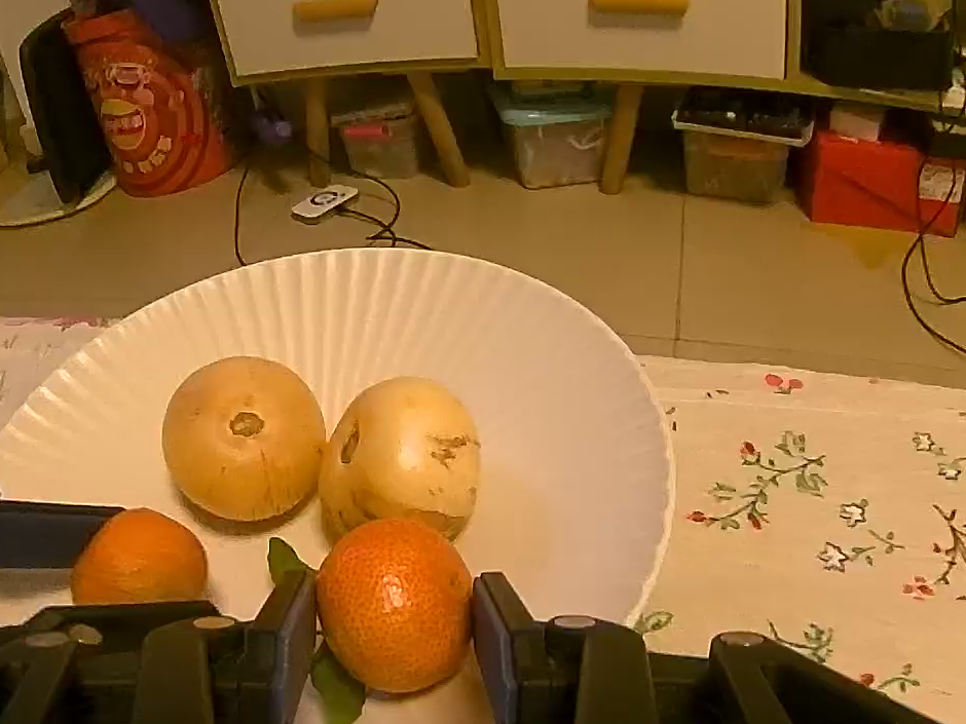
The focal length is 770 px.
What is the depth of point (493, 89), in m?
1.013
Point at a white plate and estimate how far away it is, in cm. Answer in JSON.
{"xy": [572, 516], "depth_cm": 19.5}
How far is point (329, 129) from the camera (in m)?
1.106
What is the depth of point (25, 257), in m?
1.210
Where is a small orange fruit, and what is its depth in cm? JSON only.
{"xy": [396, 585], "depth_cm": 14.1}
